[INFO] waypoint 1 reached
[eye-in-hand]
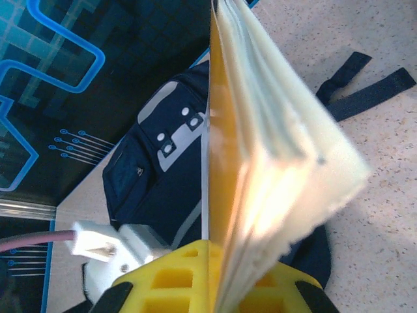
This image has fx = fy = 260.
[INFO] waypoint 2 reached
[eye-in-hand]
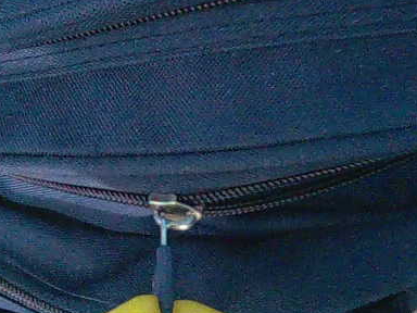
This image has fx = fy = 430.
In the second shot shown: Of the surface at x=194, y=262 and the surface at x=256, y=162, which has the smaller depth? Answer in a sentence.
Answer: That would be the surface at x=256, y=162.
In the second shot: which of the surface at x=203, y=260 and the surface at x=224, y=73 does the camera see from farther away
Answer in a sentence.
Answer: I think the surface at x=203, y=260.
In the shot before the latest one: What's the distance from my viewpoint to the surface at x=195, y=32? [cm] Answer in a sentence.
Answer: It's 52.5 cm away.
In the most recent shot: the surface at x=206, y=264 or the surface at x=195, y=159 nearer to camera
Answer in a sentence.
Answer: The closer one is the surface at x=195, y=159.
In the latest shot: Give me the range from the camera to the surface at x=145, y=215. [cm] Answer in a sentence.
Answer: The depth is 12.6 cm.
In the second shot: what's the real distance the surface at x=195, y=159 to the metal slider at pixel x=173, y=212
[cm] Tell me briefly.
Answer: Somewhere around 1.8 cm.
